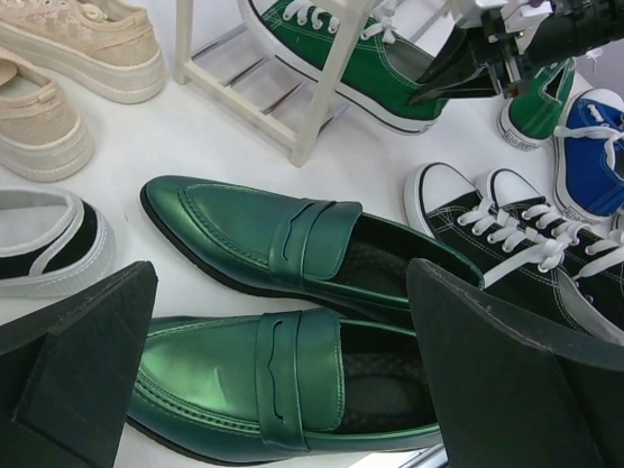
> If you sort the glossy dark green loafer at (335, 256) and the black sneaker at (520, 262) by x ascending, which is at index 0, the glossy dark green loafer or the black sneaker?
the glossy dark green loafer
> Of the black sneaker and the glossy dark green loafer, how many sit further right in the photo than the glossy dark green loafer: none or one?
one
